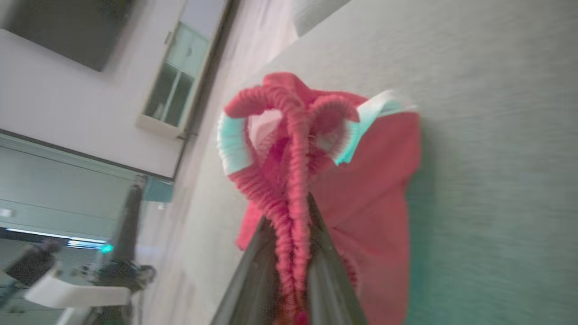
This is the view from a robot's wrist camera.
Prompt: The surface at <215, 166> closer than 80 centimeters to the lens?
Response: Yes.

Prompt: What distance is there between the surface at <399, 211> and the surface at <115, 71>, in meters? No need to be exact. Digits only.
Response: 2.77

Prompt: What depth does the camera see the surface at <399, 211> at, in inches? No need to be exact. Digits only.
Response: 5

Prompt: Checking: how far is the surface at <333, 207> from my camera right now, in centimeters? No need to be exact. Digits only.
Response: 13

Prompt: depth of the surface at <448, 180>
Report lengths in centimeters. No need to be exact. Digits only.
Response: 14

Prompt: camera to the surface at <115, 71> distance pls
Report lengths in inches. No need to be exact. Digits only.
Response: 80

